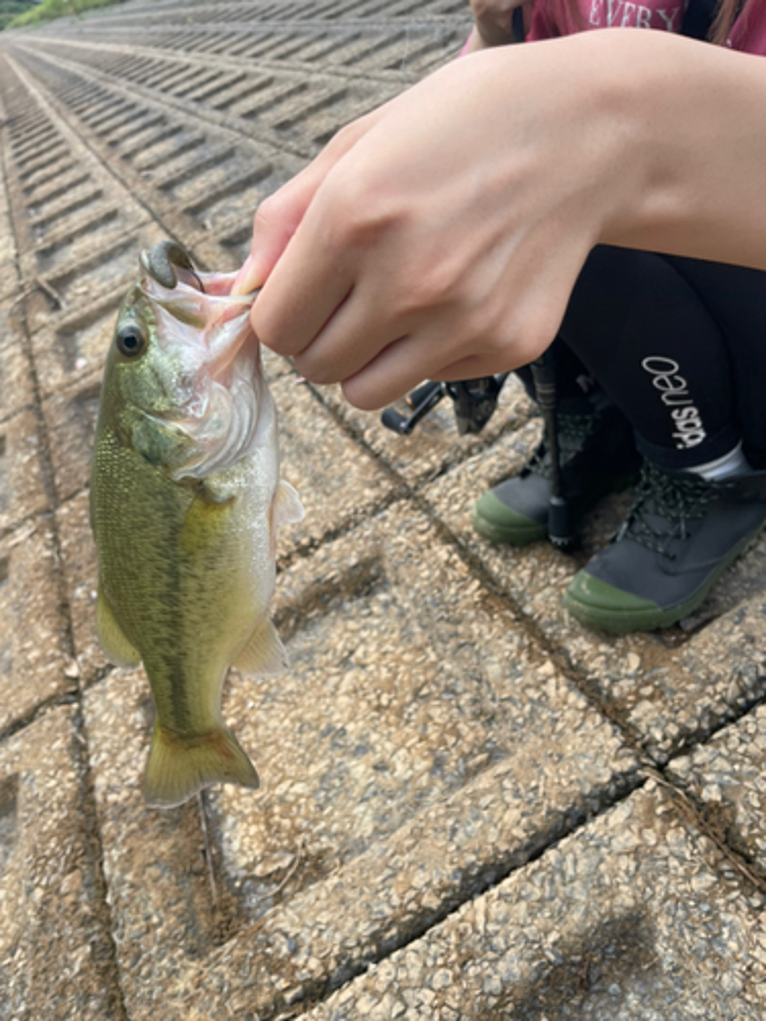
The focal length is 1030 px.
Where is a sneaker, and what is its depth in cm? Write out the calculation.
Location: (581, 474)
Opposite edges: (485, 538), (628, 421)
Size in pixels = sqrt((628 - 485)^2 + (538 - 421)^2) = 185 px
True size ≈ 19.0 cm
Depth = focal length * true size / size in pixels = 1030 * 19.0 / 185 = 105.8 cm
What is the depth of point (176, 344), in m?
0.769
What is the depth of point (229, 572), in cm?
80.6
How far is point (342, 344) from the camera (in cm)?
60.4
